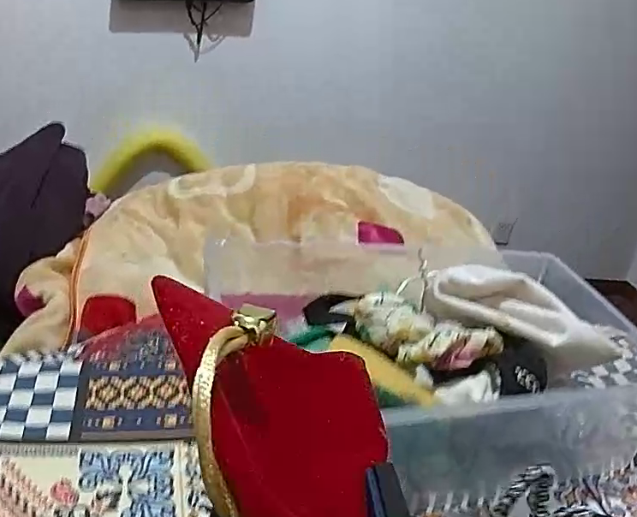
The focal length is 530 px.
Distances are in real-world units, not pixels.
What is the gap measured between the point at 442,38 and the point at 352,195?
1.009m

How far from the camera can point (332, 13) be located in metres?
1.493

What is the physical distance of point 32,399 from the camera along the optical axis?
276 mm

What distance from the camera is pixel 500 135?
180.4cm

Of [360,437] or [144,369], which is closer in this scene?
[360,437]

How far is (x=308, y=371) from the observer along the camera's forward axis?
0.438 ft

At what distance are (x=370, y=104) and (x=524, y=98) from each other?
0.597m

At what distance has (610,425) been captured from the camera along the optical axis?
0.237 metres

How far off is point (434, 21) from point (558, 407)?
1.623 metres

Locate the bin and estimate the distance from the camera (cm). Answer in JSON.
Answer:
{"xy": [551, 428], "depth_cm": 22.3}

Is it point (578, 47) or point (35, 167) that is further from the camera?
point (578, 47)

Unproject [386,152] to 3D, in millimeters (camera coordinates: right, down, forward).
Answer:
(225, -357, 1731)

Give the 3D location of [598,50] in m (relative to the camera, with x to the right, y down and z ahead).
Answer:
(1.072, -0.858, 1.741)

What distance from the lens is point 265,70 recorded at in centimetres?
152.1

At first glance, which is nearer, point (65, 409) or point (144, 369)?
point (65, 409)

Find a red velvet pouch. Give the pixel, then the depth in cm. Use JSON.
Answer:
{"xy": [289, 444], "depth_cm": 11.6}

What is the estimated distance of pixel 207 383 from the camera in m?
0.101

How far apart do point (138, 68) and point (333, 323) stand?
4.496ft

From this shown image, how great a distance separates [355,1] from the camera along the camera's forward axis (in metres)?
1.492

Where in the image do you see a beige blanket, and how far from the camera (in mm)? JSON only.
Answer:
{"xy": [311, 215], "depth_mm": 851}
